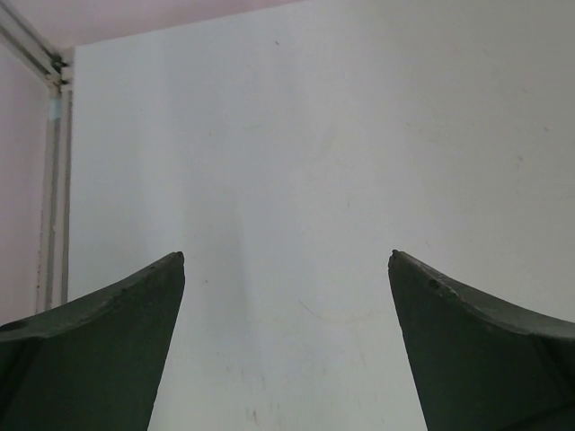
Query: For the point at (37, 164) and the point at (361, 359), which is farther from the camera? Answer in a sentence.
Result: Ranking the point at (37, 164) and the point at (361, 359) by depth, the farther comes out as the point at (37, 164).
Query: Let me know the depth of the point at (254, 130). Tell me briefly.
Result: The point at (254, 130) sits 393 mm from the camera.
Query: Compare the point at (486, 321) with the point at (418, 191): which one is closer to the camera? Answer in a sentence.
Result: For the point at (486, 321) versus the point at (418, 191), closer to the camera is the point at (486, 321).
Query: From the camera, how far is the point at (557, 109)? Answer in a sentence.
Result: From the viewpoint of this photo, the point at (557, 109) is 375 mm away.
